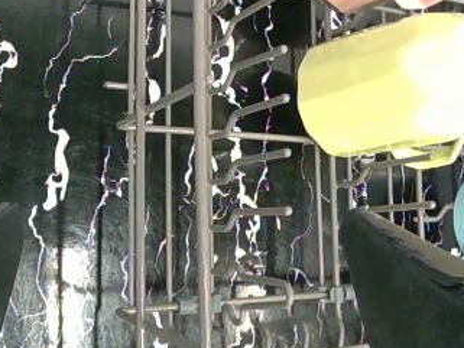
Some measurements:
[request] If a hook dragged the handle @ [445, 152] horizontally until it reached the nearer side edge of the picture, would it move left or right?
[reply] right
[request] Nudging the handle sideways with fingers on its left side in the camera's view: toward the gripper or away from the gripper?
[reply] away from the gripper
